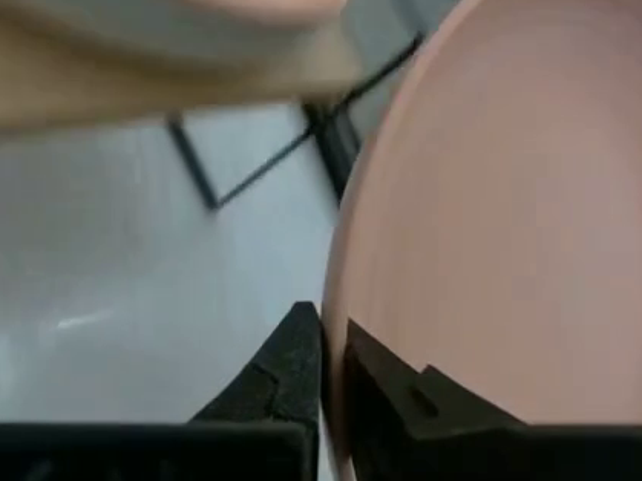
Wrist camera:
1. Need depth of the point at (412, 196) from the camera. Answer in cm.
13 centimeters or so.
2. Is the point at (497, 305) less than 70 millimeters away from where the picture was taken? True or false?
False.
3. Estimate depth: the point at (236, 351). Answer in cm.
Its depth is about 30 centimeters.
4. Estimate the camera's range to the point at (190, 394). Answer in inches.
11 inches from the camera.
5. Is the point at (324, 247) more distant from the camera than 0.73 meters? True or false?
False.
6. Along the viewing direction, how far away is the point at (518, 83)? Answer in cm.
The depth is 14 centimeters.
